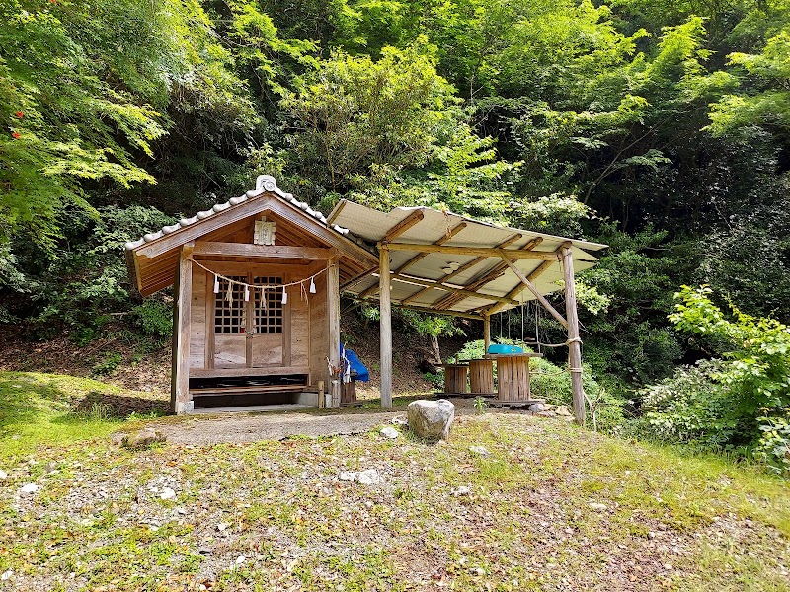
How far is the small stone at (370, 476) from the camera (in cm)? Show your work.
Edge pixels: (356, 479), (380, 475)
Real size ≈ 23.4 cm
Apparent size = sqrt((380 - 356)^2 + (479 - 475)^2) = 24 px
Focal length ≈ 500 px
Depth = focal length * real size / apparent size = 500 * 23.4 / 24 = 487.5 cm
